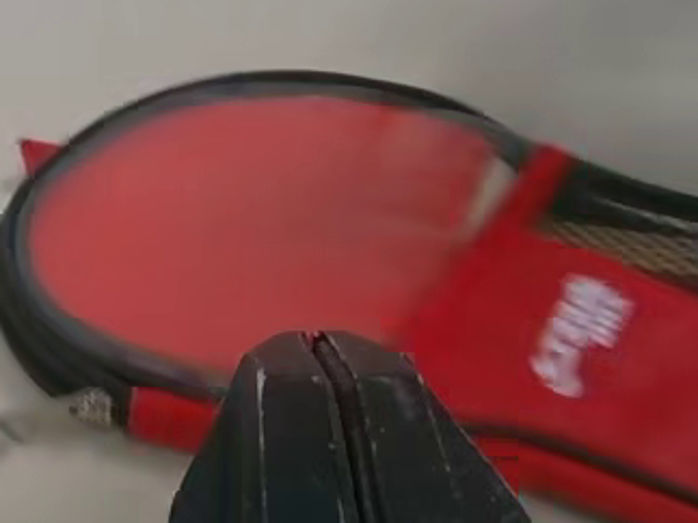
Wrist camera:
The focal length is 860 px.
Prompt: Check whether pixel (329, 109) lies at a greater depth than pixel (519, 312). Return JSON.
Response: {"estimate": true}

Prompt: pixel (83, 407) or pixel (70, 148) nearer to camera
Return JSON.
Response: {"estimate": "pixel (83, 407)"}

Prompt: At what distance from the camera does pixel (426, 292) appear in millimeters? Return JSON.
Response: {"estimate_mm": 237}

